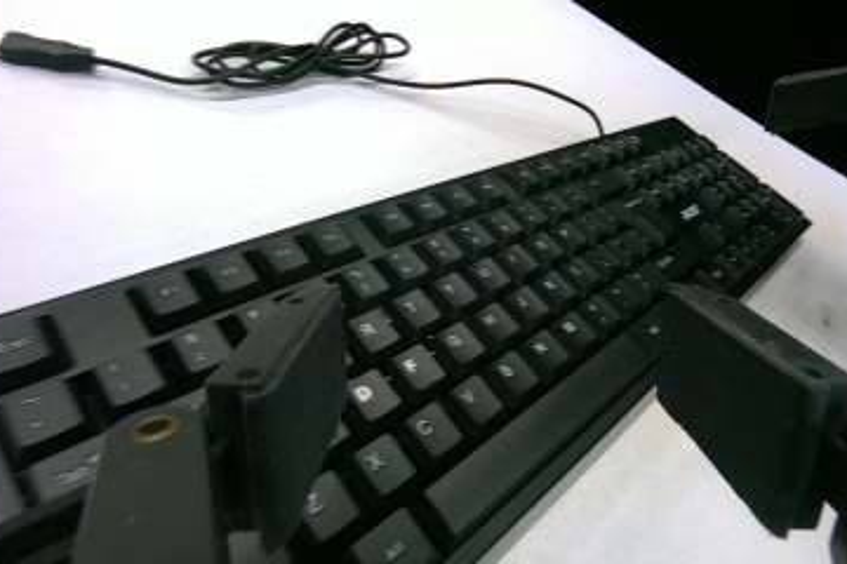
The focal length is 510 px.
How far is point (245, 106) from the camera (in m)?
0.263
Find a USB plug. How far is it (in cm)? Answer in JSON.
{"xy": [17, 48], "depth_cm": 22.5}
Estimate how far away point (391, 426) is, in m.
0.154
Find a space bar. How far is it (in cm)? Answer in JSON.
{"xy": [462, 499], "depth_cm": 14.4}
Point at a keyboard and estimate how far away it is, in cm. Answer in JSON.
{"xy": [502, 271], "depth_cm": 20.9}
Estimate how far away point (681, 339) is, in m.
0.092
